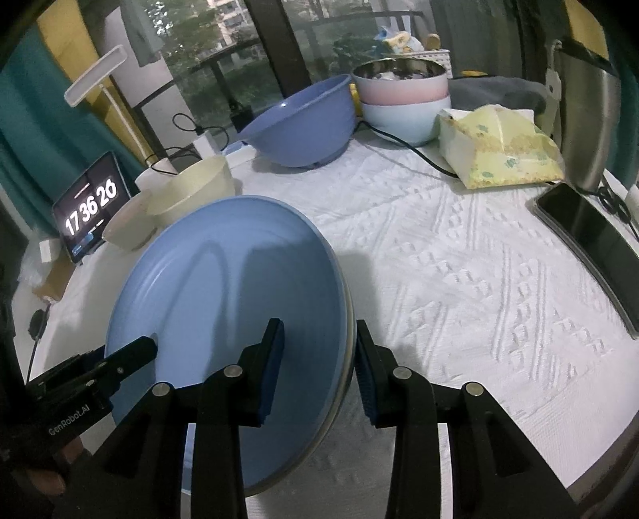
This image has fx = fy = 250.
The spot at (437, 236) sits 7 inches from the camera.
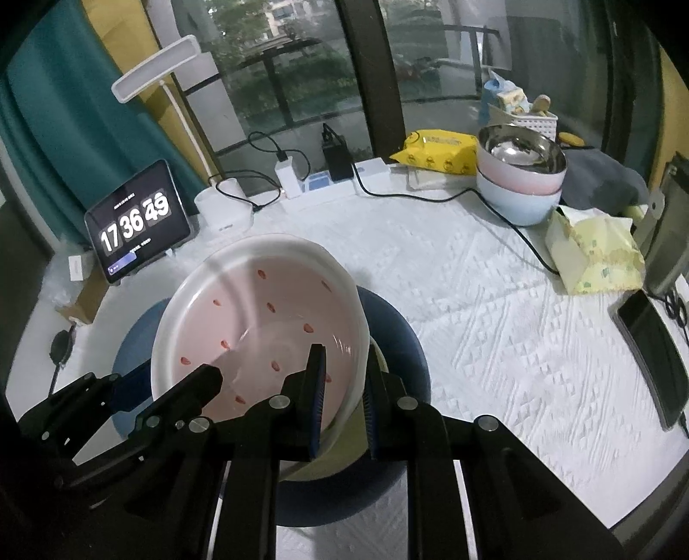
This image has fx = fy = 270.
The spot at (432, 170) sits 15 inches from the camera.
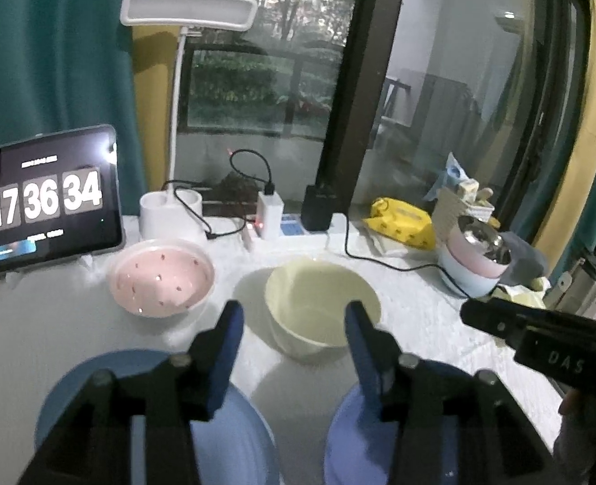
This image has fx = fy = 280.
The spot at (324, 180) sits 24 inches from the camera.
